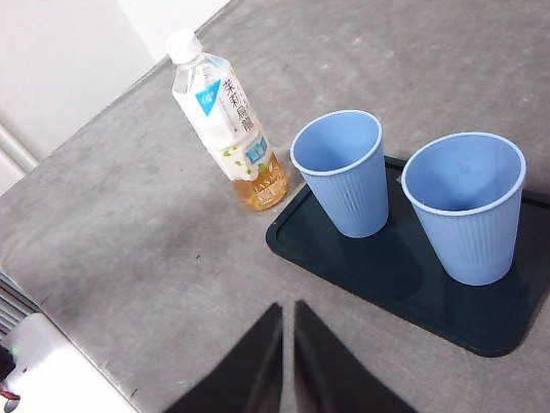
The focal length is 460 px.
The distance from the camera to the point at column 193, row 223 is 569 mm.
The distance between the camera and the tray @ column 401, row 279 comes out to 407 mm.
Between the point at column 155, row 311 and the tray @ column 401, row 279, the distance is 260 mm.
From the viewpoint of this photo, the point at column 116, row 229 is 620 mm away.
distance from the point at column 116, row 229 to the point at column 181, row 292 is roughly 173 mm
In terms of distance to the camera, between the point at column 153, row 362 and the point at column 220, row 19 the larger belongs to the point at column 220, row 19.
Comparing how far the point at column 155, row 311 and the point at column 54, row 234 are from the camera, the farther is the point at column 54, row 234.
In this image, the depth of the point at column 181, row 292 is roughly 501 mm.
